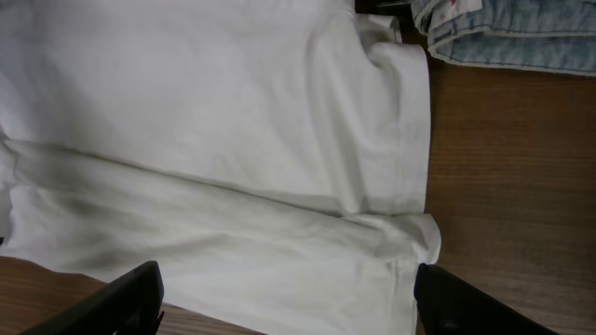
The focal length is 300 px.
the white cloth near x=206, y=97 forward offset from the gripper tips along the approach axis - 219 mm
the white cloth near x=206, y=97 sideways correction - 87 mm left
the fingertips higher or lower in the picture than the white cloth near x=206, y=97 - lower
